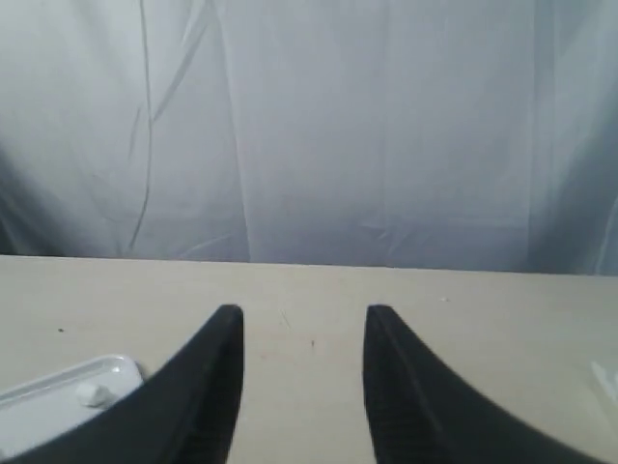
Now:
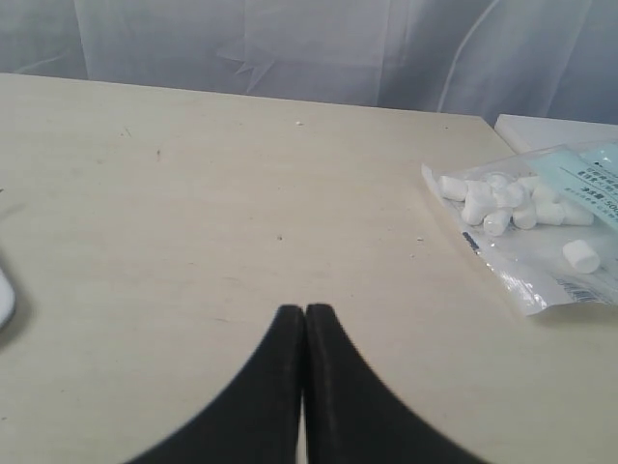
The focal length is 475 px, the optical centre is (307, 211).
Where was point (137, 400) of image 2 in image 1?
out of view
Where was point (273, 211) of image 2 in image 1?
hidden
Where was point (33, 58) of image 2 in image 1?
[207, 237]
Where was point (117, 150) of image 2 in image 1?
[278, 342]
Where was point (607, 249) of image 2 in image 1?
out of view
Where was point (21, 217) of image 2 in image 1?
hidden
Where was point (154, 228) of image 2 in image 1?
[314, 440]
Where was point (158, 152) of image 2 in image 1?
[313, 342]
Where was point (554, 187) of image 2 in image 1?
out of view
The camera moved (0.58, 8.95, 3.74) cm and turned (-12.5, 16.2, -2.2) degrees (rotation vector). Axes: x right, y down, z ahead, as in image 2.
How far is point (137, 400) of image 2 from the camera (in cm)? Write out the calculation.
Match in image 1: out of view, so can't triangulate
Depth by eye ≈ 27.6 cm
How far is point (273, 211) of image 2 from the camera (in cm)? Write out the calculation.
Match in image 1: hidden, so can't triangulate
Depth by eye ≈ 44.2 cm
